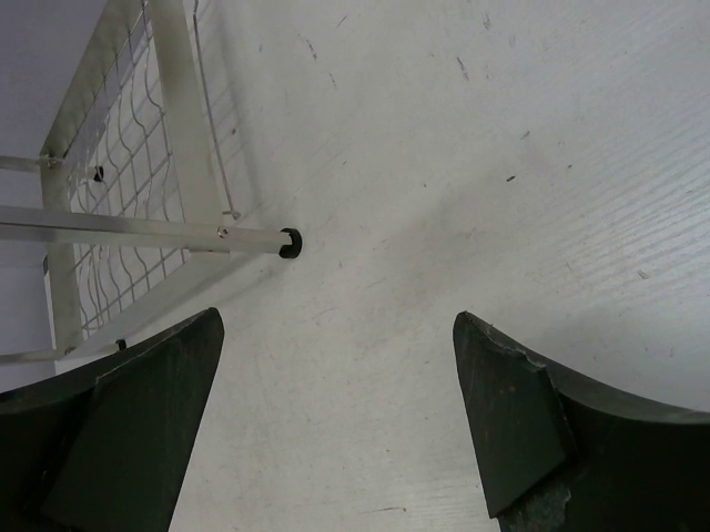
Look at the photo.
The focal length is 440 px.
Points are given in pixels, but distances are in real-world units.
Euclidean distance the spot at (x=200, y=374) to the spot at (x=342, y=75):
0.238 m
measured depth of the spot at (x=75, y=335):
0.531 m
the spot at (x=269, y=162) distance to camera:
0.354 m
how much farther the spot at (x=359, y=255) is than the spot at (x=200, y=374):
0.157 m
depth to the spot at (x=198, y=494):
0.439 m
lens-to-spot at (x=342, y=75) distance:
0.296 m
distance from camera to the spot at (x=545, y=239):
0.204 m
